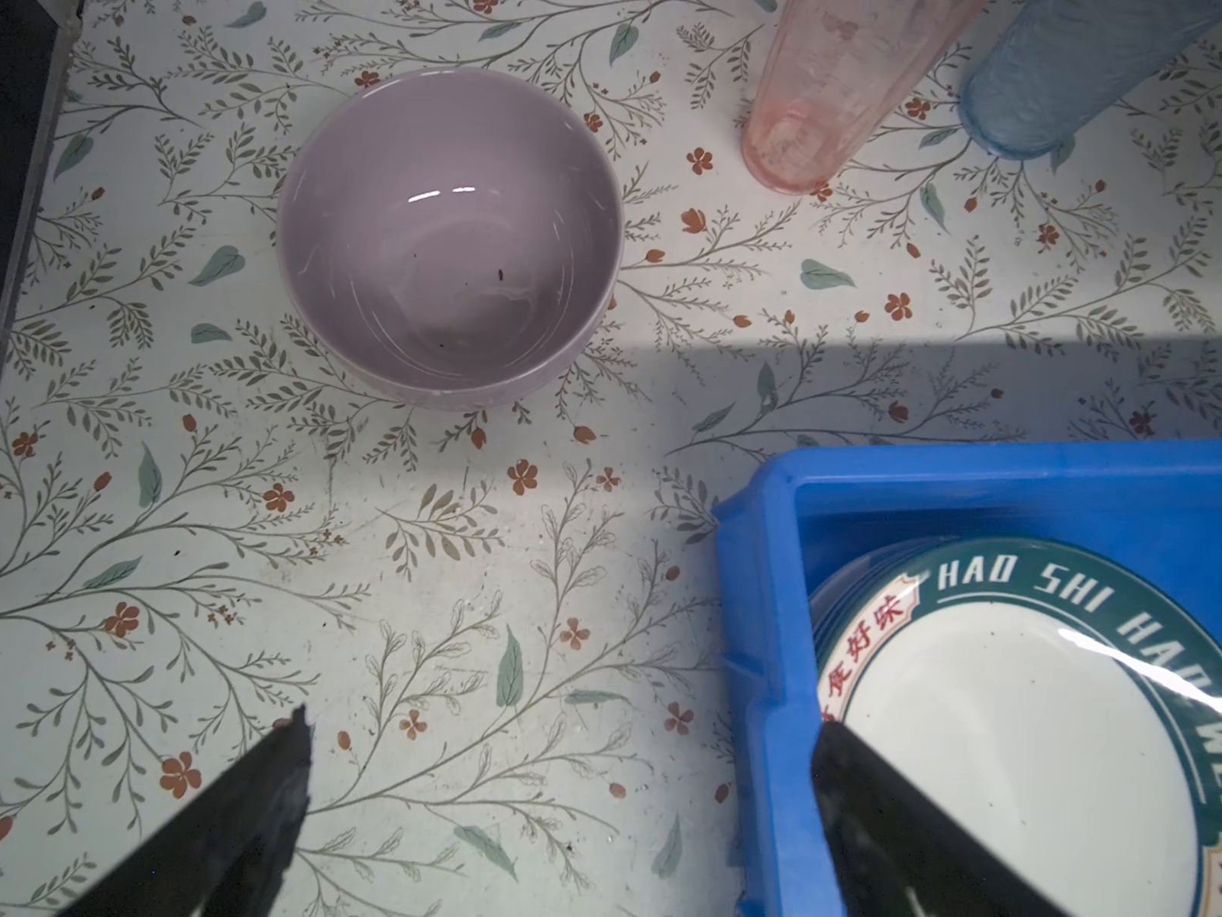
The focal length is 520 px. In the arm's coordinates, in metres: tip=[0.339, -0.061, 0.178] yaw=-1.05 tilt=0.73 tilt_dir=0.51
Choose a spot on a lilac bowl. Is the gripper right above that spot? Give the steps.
Lilac bowl: at (447, 230)
Spot straight below the gripper: (547, 661)
Gap right in the image ≈ -0.058 m
Gap up in the image ≈ 0.222 m
Image right, in the arm's axes = (cos(yaw), sin(yaw)) = (cos(-1.05), sin(-1.05)) = (0.498, -0.867)
Image up, in the arm's axes = (-sin(yaw), cos(yaw)) = (0.867, 0.498)
Move = gap right · image right + gap up · image up = -0.058 · (0.498, -0.867) + 0.222 · (0.867, 0.498) = (0.164, 0.161) m
New position = tip + move = (0.339, -0.061) + (0.164, 0.161) = (0.503, 0.100) m
Length of the move = √(0.164² + 0.161²) = 0.230 m
Lined up (within 0.02 m)? 0.230 ≥ 0.02, so no
